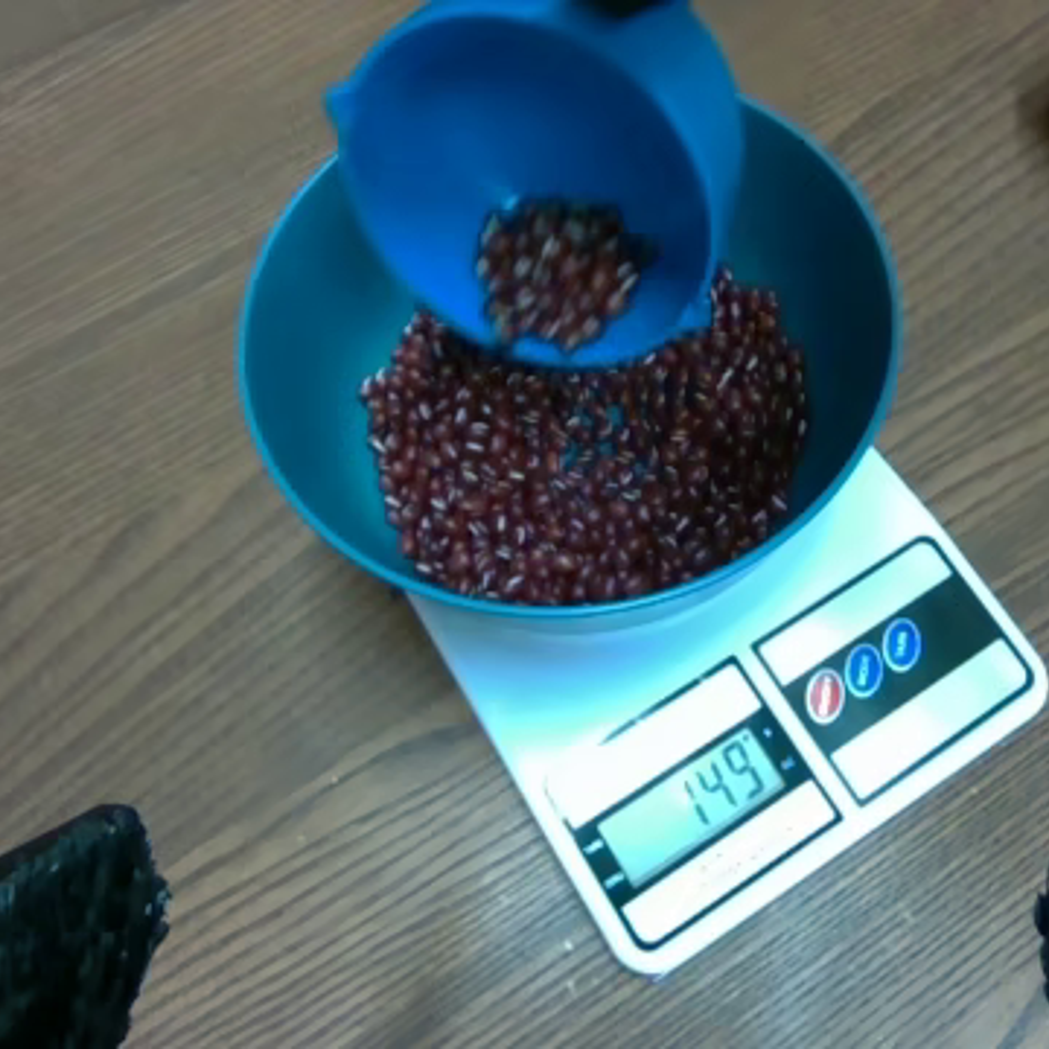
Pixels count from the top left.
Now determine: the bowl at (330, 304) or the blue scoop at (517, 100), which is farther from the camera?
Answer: the bowl
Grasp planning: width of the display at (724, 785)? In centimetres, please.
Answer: about 2.0 centimetres
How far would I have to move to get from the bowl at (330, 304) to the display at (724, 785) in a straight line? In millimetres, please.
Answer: about 179 millimetres
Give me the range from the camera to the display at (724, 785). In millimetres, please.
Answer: about 272 millimetres
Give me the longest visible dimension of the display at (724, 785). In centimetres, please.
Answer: about 5.1 centimetres
